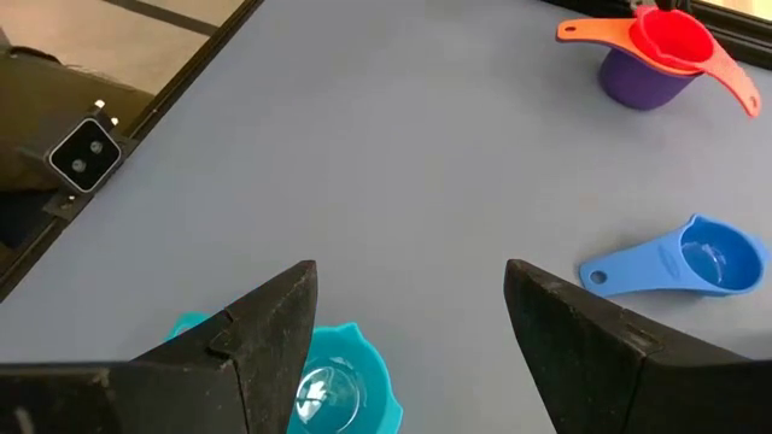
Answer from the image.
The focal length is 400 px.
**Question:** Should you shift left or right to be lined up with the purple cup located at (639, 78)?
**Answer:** Right.

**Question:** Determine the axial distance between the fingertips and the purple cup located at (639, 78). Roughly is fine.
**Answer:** 31 centimeters.

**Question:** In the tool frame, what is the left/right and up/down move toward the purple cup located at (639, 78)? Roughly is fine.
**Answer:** Right by 24 centimeters, then up by 5 centimeters.

